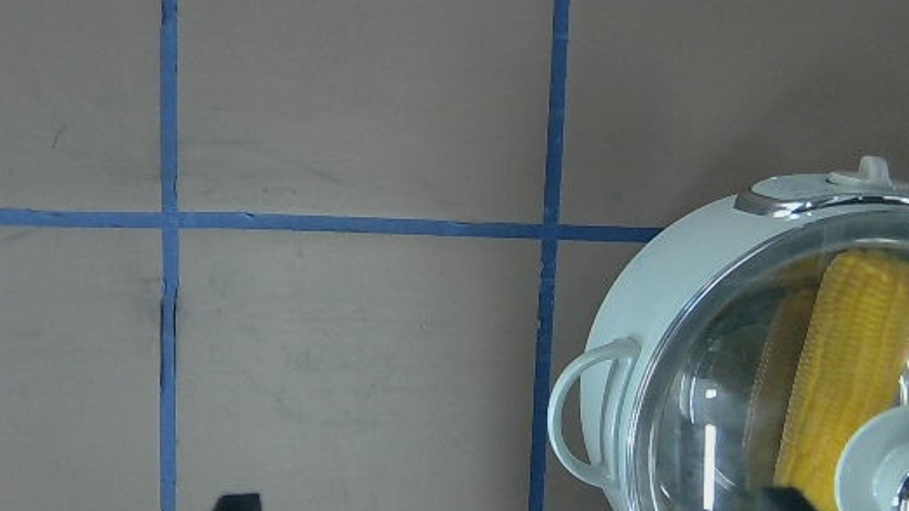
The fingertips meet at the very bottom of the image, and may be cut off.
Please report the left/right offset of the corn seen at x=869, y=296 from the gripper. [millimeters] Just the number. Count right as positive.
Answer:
+212
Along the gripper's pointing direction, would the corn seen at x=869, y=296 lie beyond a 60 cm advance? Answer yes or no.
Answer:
No.
